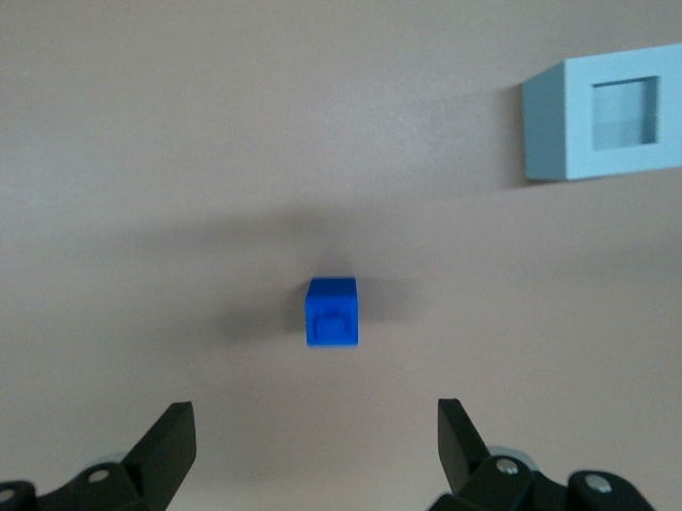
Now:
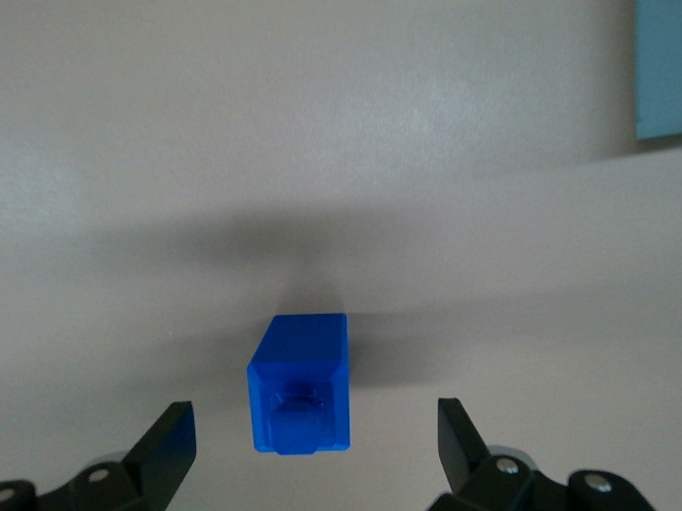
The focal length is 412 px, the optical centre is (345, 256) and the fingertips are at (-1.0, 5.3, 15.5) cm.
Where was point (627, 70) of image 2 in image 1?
[520, 140]
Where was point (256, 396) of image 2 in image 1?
[310, 313]
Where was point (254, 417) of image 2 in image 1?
[307, 325]
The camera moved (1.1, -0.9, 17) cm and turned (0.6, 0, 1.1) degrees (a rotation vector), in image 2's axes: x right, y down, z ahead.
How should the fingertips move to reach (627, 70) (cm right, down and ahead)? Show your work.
In image 1: (520, 140)
Lens distortion: small
Without the rotation = (520, 140) rotated by (-0.6, 0, -1.1) degrees = (517, 141)
Disparity in x = 517 − 627 = -110 px
Pixels from centre = 517 − 345 = 172 px
Depth = (focal length × move right − pixels from centre × move ahead) ÷ disparity = (412 × 1.1 − 172 × 17) ÷ (-110) = (453.2 − 2924) ÷ (-110) = -2470.8 ÷ (-110) = 22.5 cm
Right of the camera ≈ 15.6 cm
Down from the camera ≈ -10.3 cm
From the fingertips = (right, down, depth) − fingertips = (15.6, -10.3, 22.5) − (-1.0, 5.3, 15.5) = (16.6, -15.6, 7.0) cm
Between the fingers? no
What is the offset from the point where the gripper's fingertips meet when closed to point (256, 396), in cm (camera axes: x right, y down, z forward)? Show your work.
In image 1: (310, 313)
Lens distortion: small
Without the rotation = (310, 313) rotated by (-0.6, 0, -1.1) degrees = (311, 318)
Disparity in y = 318 − 396 = -78 px
Pixels from centre = 318 − 256 = 62 px
Depth = (focal length × move down − pixels from centre × move ahead) ÷ disparity = (412 × (-0.9) − 62 × 17) ÷ (-78) = (-370.8 − 1054) ÷ (-78) = -1424.8 ÷ (-78) = 18.3 cm
Right of the camera = (x − centre x) × depth ÷ focal length = (256 − 345) × 18.3 ÷ 412 = -4.0 cm
Down from the camera = (y − centre y) × depth ÷ focal length = (396 − 256) × 18.3 ÷ 412 = 6.2 cm
From the fingertips = (right, down, depth) − fingertips = (-4.0, 6.2, 18.3) − (-1.0, 5.3, 15.5) = (-3.0, 0.9, 2.8) cm
Between the fingers? no
